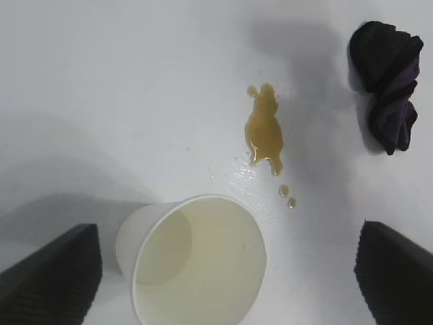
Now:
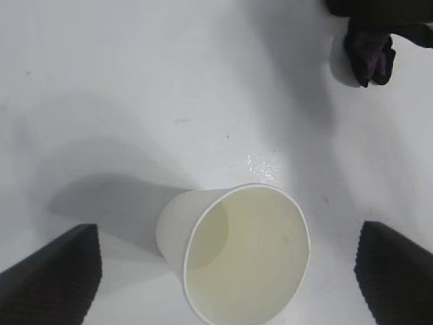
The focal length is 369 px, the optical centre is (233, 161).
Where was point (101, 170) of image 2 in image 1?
[54, 190]
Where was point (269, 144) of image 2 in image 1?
[231, 153]
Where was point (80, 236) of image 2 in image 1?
on the gripper
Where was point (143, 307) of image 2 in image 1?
out of view
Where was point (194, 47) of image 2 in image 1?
[147, 61]
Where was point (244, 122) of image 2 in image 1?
[203, 133]
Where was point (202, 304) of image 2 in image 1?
[159, 320]
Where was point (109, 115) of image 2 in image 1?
[60, 133]
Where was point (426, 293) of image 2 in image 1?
on the gripper
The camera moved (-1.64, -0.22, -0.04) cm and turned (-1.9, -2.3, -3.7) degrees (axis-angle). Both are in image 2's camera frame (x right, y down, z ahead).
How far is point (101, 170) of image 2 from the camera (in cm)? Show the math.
In image 1: (54, 190)
Lens distortion: small
Without the rotation = (54, 190) rotated by (1.9, 2.3, 3.7) degrees = (71, 166)
Shift in x = 71 - 101 = -30 px
Pixels from centre = 71 - 233 = -162 px
Depth = (focal length * move right - pixels from centre * move ahead) / shift = (369 * (-1.64) - (-162) * (-0.04)) / (-30) = (-605.16 - 6.48) / (-30) = -611.64 / (-30) = 20.4 cm
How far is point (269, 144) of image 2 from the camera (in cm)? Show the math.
In image 1: (231, 153)
Lens distortion: small
Without the rotation = (231, 153) rotated by (1.9, 2.3, 3.7) degrees = (247, 141)
Shift in x = 247 - 269 = -22 px
Pixels from centre = 247 - 233 = 14 px
Depth = (focal length * move right - pixels from centre * move ahead) / shift = (369 * (-1.64) - 14 * (-0.04)) / (-22) = (-605.16 - (-0.56)) / (-22) = -604.6 / (-22) = 27.5 cm
